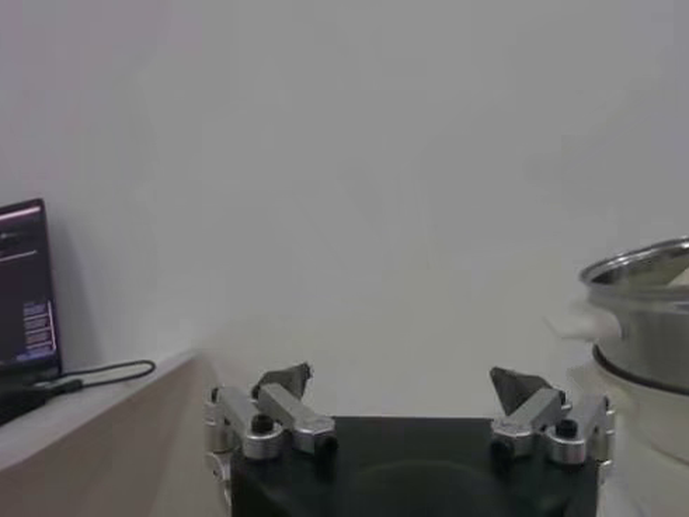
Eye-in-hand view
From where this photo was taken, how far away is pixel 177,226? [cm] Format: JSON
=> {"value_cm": 70.3}
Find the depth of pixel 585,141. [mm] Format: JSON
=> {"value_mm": 620}
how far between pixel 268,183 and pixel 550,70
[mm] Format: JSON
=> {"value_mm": 432}
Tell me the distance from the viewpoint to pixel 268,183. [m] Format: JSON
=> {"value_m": 0.684}
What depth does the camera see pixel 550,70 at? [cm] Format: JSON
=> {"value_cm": 62.5}
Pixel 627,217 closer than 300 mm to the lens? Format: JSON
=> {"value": false}
